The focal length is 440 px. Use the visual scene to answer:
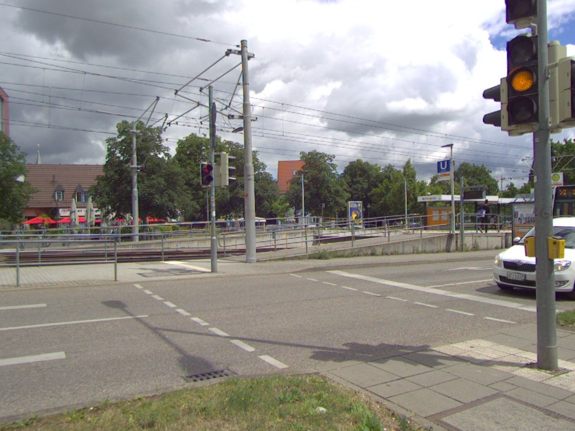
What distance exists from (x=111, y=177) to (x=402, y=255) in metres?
23.3

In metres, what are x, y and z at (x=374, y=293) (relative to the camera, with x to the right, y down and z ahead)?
(1.71, 1.48, 8.81)

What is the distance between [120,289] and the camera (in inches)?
340

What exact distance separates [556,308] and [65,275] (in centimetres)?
958

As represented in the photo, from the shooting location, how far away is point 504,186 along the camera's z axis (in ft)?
235

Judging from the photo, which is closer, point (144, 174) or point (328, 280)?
point (328, 280)

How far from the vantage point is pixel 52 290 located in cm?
819

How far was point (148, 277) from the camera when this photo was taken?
389 inches

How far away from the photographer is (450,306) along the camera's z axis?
25.3ft

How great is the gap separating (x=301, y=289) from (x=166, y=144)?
27502mm

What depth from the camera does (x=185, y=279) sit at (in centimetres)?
991

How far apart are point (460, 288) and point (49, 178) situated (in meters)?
58.7

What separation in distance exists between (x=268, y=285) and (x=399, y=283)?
3117 mm

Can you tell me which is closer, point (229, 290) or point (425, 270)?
point (229, 290)

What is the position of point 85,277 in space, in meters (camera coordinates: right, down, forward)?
(-4.40, 1.31, 9.42)

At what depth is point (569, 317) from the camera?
21.3 ft

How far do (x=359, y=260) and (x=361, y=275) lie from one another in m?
2.44

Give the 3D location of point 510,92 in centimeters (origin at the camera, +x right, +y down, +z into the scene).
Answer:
(220, -117, 450)

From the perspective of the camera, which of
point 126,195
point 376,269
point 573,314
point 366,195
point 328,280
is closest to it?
point 573,314

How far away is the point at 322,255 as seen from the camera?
15575mm

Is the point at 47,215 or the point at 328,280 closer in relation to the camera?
the point at 328,280

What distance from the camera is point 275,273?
11.0 m

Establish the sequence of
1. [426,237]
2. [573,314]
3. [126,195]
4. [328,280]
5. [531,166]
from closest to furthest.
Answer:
[531,166]
[573,314]
[328,280]
[426,237]
[126,195]
